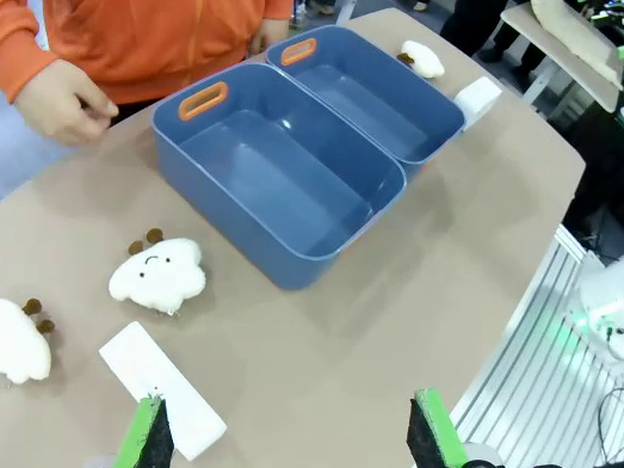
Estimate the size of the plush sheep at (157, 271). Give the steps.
True size ≈ 9.1 cm
Opposite edges: (125, 260), (204, 287)
Size in the image = √((204 - 125)² + (287 - 260)²) = 83 px
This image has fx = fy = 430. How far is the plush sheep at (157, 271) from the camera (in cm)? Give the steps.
Distance from the camera = focal length · true size / size in the image = 430 · 9.1 / 83 = 47.1 cm
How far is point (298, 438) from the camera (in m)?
0.442
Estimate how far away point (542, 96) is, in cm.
255.5
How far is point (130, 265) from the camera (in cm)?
43.9
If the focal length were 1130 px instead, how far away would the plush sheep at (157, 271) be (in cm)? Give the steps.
Distance from the camera = focal length · true size / size in the image = 1130 · 9.1 / 83 = 123.9 cm
